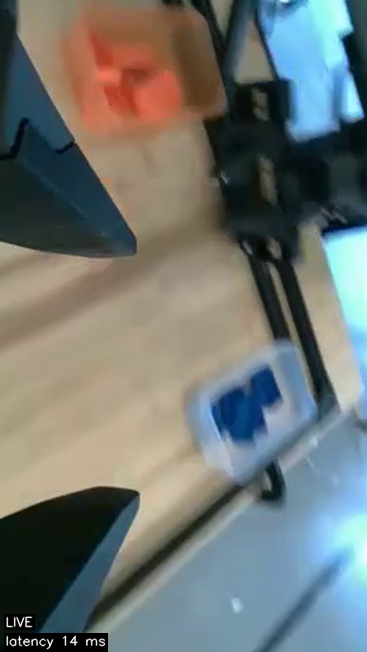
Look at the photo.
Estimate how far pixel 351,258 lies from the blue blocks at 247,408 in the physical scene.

roughly 72.3 inches

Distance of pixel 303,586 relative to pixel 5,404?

roughly 78.4 inches

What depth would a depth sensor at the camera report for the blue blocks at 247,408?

roughly 27.8 inches

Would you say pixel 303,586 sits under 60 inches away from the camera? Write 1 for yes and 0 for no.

0

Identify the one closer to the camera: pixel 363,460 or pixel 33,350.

pixel 33,350

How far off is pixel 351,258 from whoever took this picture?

roughly 92.0 inches

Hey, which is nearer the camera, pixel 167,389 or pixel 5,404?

pixel 5,404

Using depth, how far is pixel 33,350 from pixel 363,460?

roughly 86.3 inches

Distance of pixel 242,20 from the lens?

roughly 23.5 inches

